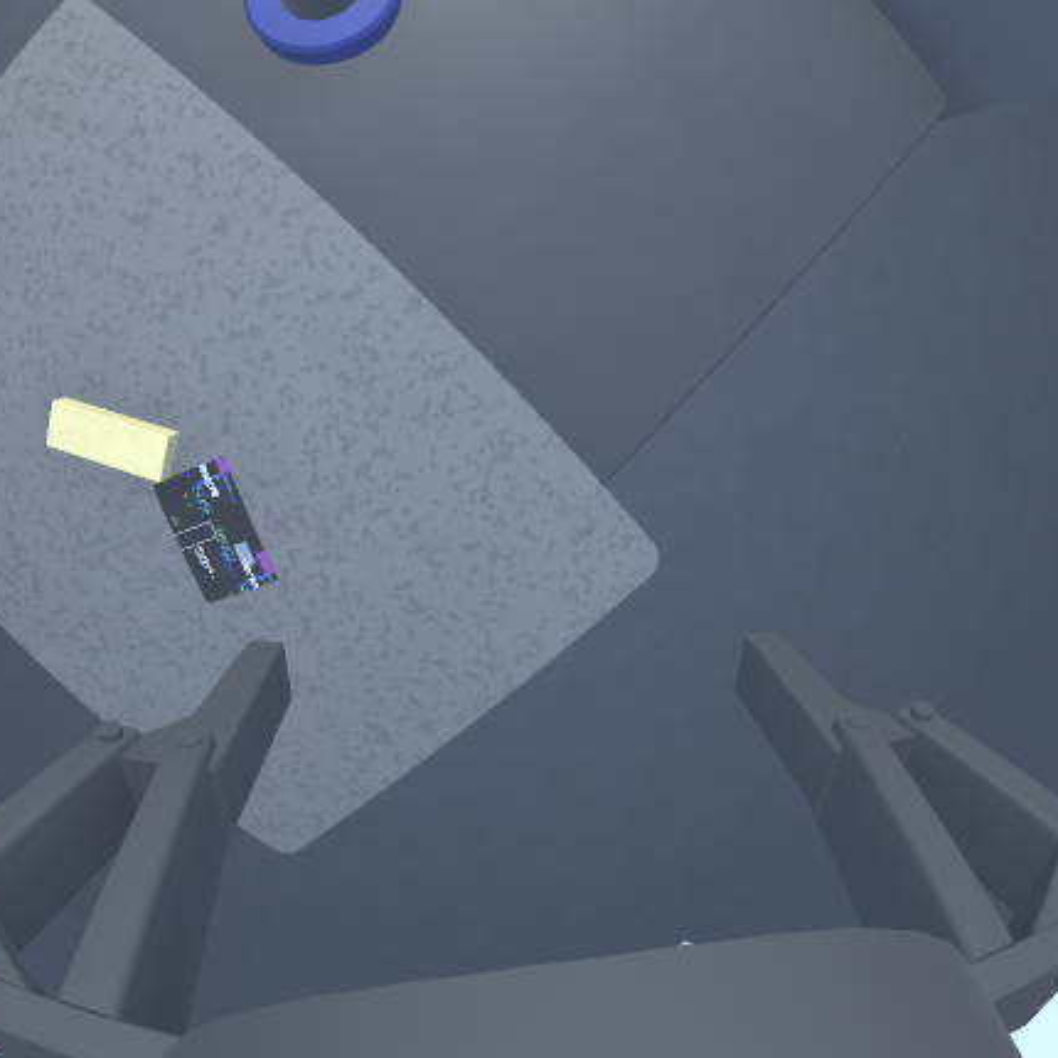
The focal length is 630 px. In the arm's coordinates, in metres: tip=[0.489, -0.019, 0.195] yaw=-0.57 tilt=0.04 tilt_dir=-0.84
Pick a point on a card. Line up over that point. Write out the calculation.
Card: pixel (215, 530)
Where the gripper would land: (469, 441)
Offset right in the picture ≈ -0.160 m
Offset up in the picture ≈ -0.049 m
Picture right, in the arm's axes = (cos(yaw), sin(yaw)) = (cos(-0.57), sin(-0.57)) = (0.842, -0.540)
Picture up, in the arm's axes = (-sin(yaw), cos(yaw)) = (0.540, 0.842)
Move = offset right * picture right + offset up * picture up = -0.160 * (0.842, -0.540) + (-0.049) * (0.540, 0.842) = (-0.161, 0.045) m
Goal = tip + move = (0.489, -0.019) + (-0.161, 0.045) = (0.328, 0.026) m
Length of the move = sqrt((-0.161)^2 + 0.045^2) = 0.167 m
Lined up before the move (within 0.02 m)? 0.167 >= 0.02, so no
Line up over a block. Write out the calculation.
Block: pixel (111, 439)
Where the gripper would land: (469, 441)
Offset right in the picture ≈ -0.216 m
Offset up in the picture ≈ 0.016 m
Picture right, in the arm's axes = (cos(yaw), sin(yaw)) = (cos(-0.57), sin(-0.57)) = (0.842, -0.540)
Picture up, in the arm's axes = (-sin(yaw), cos(yaw)) = (0.540, 0.842)
Move = offset right * picture right + offset up * picture up = -0.216 * (0.842, -0.540) + 0.016 * (0.540, 0.842) = (-0.173, 0.130) m
Goal = tip + move = (0.489, -0.019) + (-0.173, 0.130) = (0.316, 0.111) m
Length of the move = sqrt((-0.173)^2 + 0.130^2) = 0.216 m
Lined up before the move (within 0.02 m)? 0.216 >= 0.02, so no
